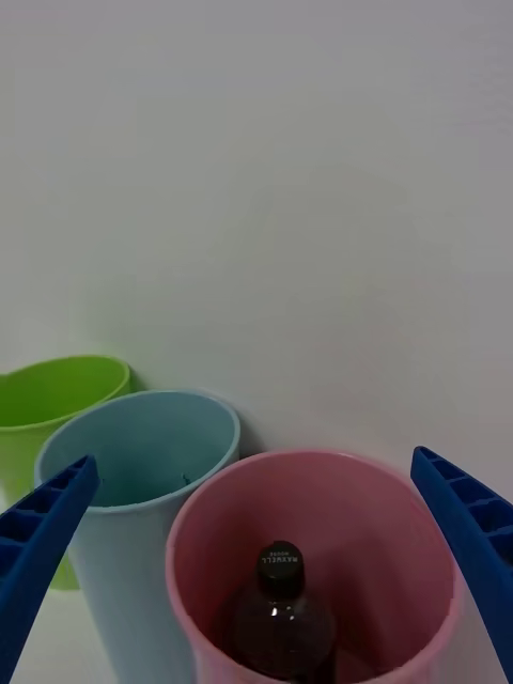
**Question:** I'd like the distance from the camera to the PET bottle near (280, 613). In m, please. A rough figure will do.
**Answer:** 0.25 metres

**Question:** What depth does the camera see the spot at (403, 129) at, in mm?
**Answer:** 224 millimetres

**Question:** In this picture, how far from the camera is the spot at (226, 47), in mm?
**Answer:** 276 millimetres

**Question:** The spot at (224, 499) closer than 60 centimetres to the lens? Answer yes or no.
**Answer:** Yes

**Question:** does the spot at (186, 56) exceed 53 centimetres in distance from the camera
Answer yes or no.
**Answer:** No

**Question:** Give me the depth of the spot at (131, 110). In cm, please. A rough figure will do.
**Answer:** 35 centimetres

